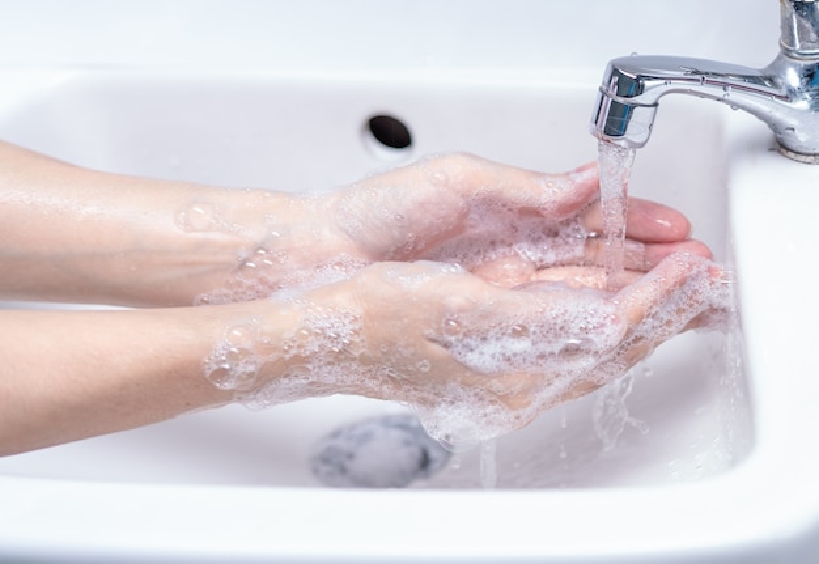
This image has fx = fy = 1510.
> Depth comparison between pixel (46, 123) and pixel (731, 151): which is farther? Answer in JSON.
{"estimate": "pixel (46, 123)"}
> From the camera, how far is the drain hole near (378, 454) in cm? Answer in JSON.
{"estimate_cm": 66.8}
> I'd like the distance from the camera to pixel (321, 471). Answer in cm. Answer in JSON.
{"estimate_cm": 66.0}
> how far away is pixel (483, 51) from the camera in this shot
Answer in cm. Answer in JSON.
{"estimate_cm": 71.7}
> How far does pixel (46, 123) sit from the drain hole near (378, 454) in cm? Answer in JSON.
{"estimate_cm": 21.9}
